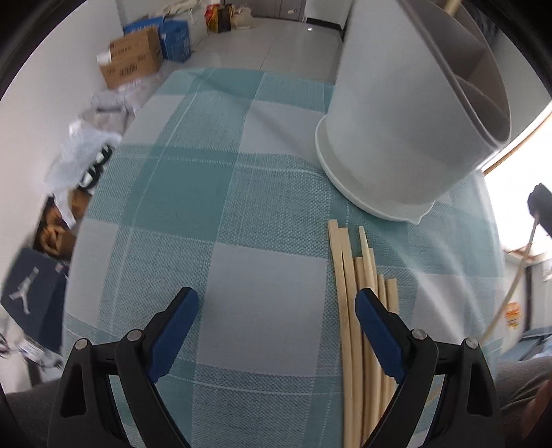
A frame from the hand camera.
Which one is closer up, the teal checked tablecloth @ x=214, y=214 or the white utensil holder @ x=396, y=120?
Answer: white utensil holder
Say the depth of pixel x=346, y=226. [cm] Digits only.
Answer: 13.7
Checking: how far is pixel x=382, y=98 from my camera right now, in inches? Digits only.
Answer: 2.7
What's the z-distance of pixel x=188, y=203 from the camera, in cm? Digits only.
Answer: 13.0
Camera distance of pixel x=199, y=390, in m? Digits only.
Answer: 0.093
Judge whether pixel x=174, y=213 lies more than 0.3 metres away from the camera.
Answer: No
